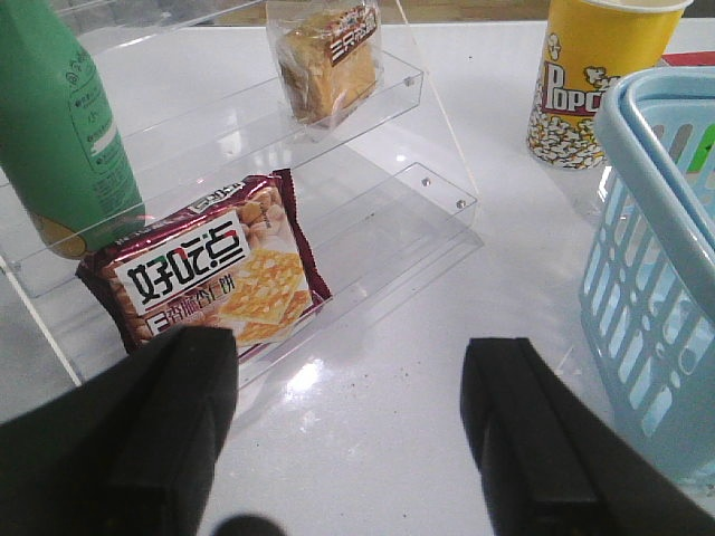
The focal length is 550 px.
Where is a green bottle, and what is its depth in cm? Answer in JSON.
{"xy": [63, 156], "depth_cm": 29.8}
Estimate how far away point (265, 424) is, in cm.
38.0
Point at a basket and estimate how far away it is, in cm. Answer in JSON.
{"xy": [649, 278], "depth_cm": 31.6}
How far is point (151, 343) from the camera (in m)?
0.103
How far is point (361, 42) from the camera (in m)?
0.422
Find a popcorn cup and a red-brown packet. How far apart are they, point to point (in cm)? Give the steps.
Popcorn cup: pixel (599, 41), depth ≈ 47.4 cm
Red-brown packet: pixel (227, 262), depth ≈ 35.5 cm
Gap in the image plane ≈ 34.6 cm
Depth gap = 47.4 - 35.5 = 11.9 cm
Distance = sqrt(gap in the image plane^2 + depth gap^2) = sqrt(34.6^2 + 11.9^2) = 36.6 cm
